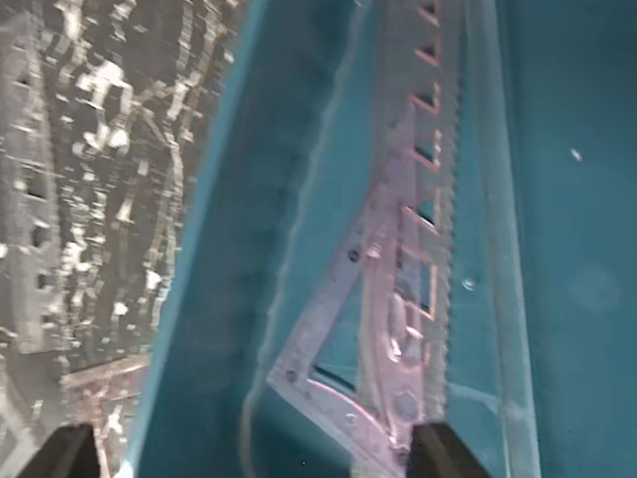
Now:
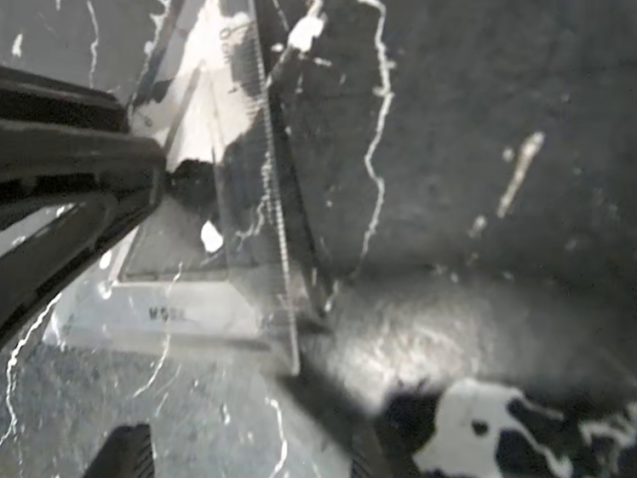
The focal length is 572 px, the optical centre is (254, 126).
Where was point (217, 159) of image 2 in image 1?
out of view
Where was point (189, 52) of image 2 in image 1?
out of view
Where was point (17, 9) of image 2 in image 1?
out of view
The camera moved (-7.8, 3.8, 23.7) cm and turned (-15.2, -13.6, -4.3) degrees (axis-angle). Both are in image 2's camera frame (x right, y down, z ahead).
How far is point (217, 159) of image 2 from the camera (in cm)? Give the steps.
Match in image 1: out of view, so can't triangulate
Estimated depth ≈ 11.7 cm
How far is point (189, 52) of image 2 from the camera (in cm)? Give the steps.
Match in image 1: out of view, so can't triangulate
Estimated depth ≈ 11.9 cm
